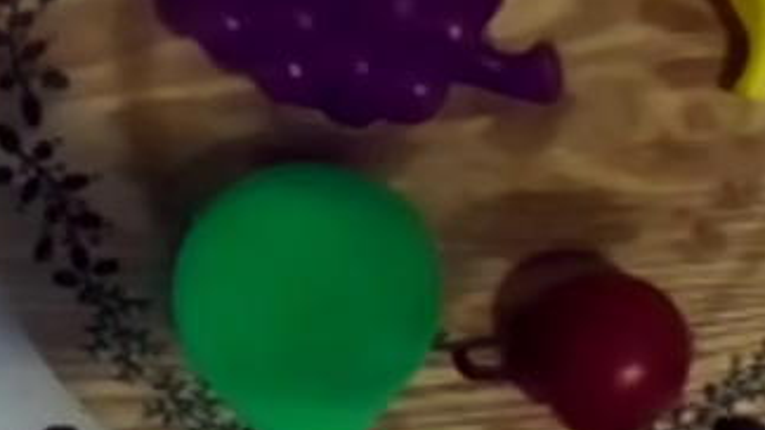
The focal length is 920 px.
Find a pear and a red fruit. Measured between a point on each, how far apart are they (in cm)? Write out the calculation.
Pear: pixel (301, 303), depth: about 22.8 cm
Red fruit: pixel (607, 348), depth: about 26.1 cm
Gap across the image: about 8.7 cm
Depth gap = 26.1 - 22.8 = 3.3 cm
Total distance = sqrt(gap across the image^2 + depth gap^2) = sqrt(8.7^2 + 3.3^2) = 9.3 cm
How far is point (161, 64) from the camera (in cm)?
24.9
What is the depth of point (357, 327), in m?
0.23
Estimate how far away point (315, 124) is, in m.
0.27
